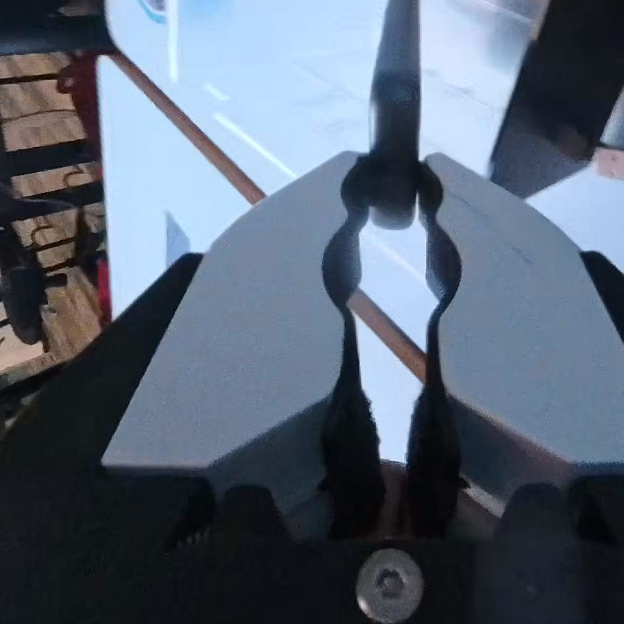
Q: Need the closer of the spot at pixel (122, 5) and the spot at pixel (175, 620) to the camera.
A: spot at pixel (175, 620)
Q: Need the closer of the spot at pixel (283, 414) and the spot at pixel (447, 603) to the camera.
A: spot at pixel (447, 603)
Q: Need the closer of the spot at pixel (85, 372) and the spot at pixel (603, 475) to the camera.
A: spot at pixel (603, 475)
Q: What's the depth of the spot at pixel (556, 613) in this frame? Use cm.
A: 5.1
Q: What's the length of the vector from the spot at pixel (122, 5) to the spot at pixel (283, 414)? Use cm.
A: 51.4
